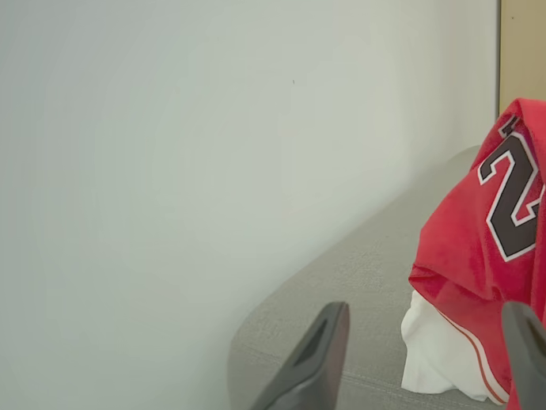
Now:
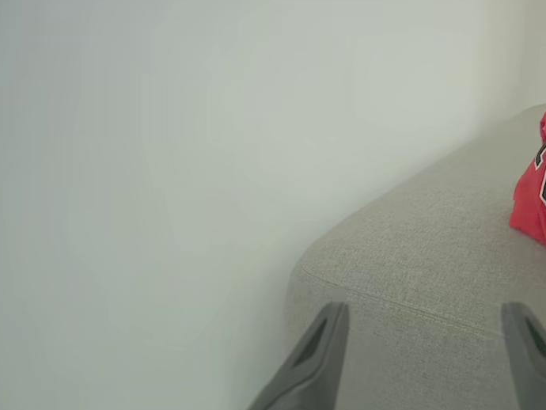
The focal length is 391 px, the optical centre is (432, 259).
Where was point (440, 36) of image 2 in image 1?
[364, 101]
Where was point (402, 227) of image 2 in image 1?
[328, 294]
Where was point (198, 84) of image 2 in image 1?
[128, 185]
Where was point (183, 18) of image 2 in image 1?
[110, 132]
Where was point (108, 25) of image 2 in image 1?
[40, 150]
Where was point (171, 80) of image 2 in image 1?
[102, 186]
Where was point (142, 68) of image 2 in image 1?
[74, 181]
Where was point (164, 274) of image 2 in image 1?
[107, 359]
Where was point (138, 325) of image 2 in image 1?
out of view
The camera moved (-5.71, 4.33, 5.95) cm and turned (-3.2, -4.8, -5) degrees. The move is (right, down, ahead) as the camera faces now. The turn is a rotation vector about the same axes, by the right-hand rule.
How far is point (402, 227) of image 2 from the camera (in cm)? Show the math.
Same point in image 1: (328, 294)
Lens distortion: small
Without the rotation = (328, 294) rotated by (3.2, 4.8, 5) degrees = (361, 264)
Parallax in x = 361 - 402 = -41 px
Pixels from centre = 361 - 432 = -71 px
Depth = (focal length * move right - pixels from centre * move ahead) / parallax = (391 * (-5.71) - (-71) * 5.95) / (-41) = (-2232.61 - (-422.45)) / (-41) = -1810.16 / (-41) = 44.2 cm
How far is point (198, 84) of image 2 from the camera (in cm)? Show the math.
Same point in image 1: (128, 185)
Lens distortion: too large to triangulate
Depth by eye ≈ 38.9 cm
